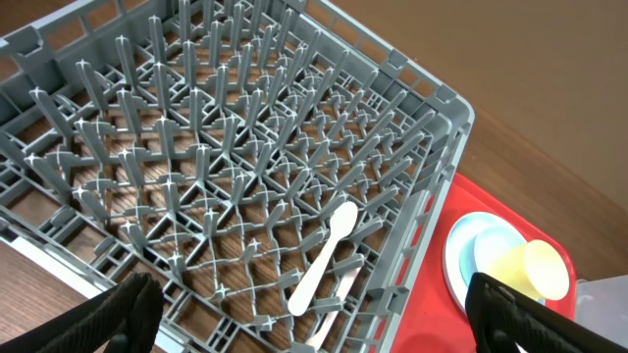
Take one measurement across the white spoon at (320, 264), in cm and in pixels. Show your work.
Physical span ≈ 15.3 cm
Endpoints: (295, 314), (352, 202)
Apparent span = √((352 - 295)² + (314 - 202)²) = 126 px
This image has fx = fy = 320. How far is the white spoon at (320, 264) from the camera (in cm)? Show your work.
Distance from the camera = focal length · physical span / apparent span = 320 · 15.3 / 126 = 38.9 cm
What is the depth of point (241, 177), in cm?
38.3
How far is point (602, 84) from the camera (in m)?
0.529
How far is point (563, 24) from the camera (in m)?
0.496
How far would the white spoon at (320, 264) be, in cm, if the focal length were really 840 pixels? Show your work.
Distance from the camera = focal length · physical span / apparent span = 840 · 15.3 / 126 = 102.0 cm
